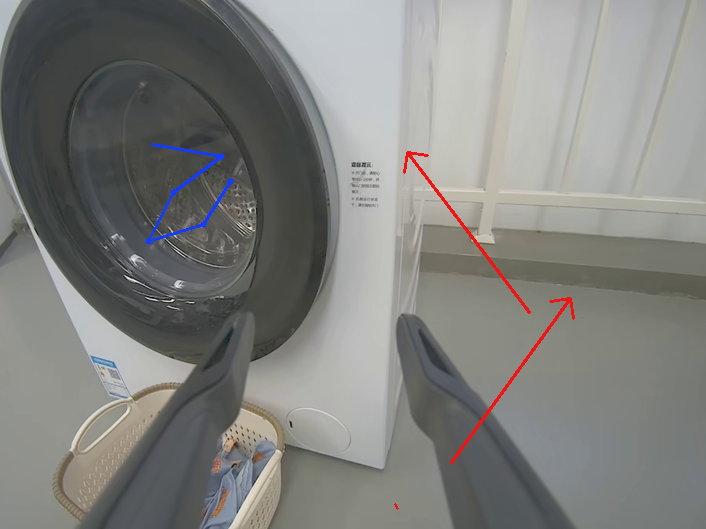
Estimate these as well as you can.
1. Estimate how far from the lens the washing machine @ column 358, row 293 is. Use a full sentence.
Relative to the camera, the washing machine @ column 358, row 293 sits at a depth of 41.0 cm.
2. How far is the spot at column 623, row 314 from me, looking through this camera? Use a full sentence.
The depth of the spot at column 623, row 314 is 93.7 cm.
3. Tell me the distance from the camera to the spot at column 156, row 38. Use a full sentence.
From where the picture was taken, the spot at column 156, row 38 is about 31.1 cm away.
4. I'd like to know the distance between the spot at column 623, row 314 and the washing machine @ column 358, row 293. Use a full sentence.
distance from the spot at column 623, row 314 to the washing machine @ column 358, row 293 is roughly 83.7 cm
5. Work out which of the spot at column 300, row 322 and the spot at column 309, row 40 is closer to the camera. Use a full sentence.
When the spot at column 300, row 322 and the spot at column 309, row 40 are compared by distance to the camera, the closer is the spot at column 309, row 40.
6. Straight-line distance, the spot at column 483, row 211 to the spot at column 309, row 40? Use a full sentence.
The real-world distance between the spot at column 483, row 211 and the spot at column 309, row 40 is approximately 89.6 cm.
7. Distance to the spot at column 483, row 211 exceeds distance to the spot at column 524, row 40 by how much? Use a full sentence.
Depth-wise, the spot at column 483, row 211 exceeds the spot at column 524, row 40 by 17.8 cm.
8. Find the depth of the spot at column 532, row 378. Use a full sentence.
The spot at column 532, row 378 has a depth from the camera of 74.7 cm.
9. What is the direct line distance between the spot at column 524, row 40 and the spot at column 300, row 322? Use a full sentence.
Going straight from the spot at column 524, row 40 to the spot at column 300, row 322 covers 94.1 cm.
